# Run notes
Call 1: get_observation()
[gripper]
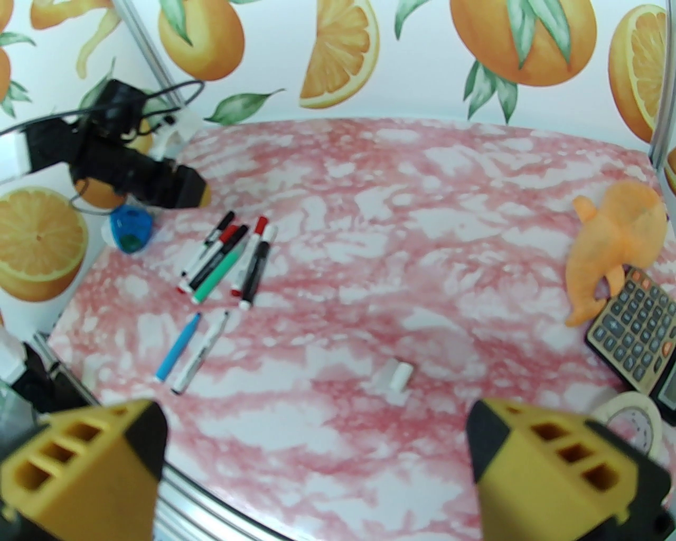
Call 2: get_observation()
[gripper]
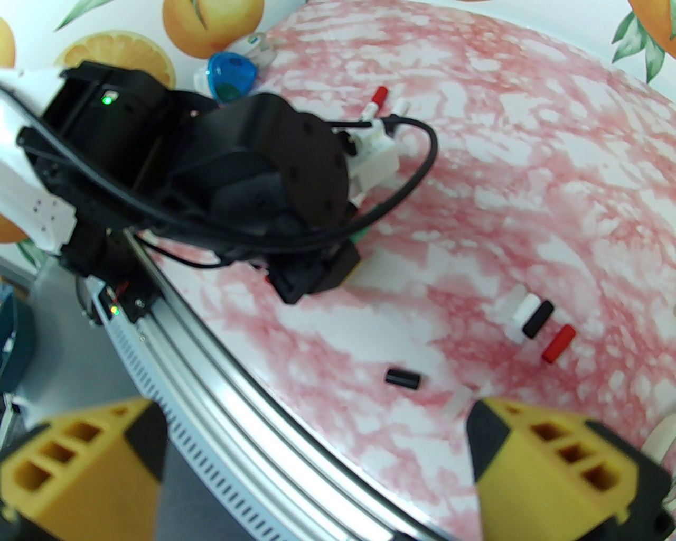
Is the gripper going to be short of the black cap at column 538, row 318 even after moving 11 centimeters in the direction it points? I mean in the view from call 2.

yes

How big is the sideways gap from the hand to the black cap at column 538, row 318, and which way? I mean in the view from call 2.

19.6 centimeters to the right

